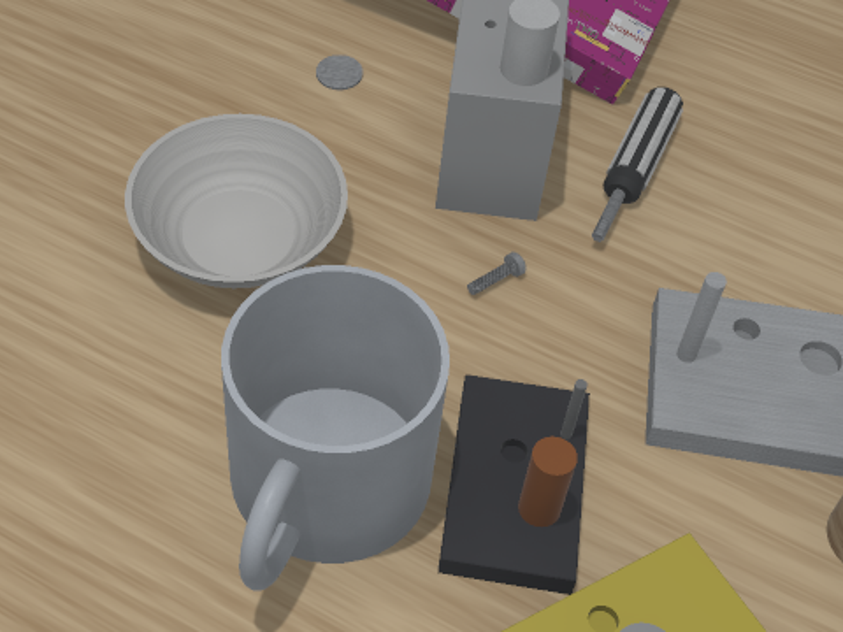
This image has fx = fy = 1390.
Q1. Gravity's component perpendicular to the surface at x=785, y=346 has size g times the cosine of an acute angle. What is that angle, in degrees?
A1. 0°

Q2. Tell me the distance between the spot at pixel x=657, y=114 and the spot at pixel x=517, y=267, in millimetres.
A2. 116 mm

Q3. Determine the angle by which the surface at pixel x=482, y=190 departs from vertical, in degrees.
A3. 0°

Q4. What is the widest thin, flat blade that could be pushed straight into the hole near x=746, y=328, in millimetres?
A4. 12 mm

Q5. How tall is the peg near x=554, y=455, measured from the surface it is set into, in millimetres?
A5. 42 mm

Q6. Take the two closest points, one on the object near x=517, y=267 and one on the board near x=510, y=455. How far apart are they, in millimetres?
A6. 50 mm

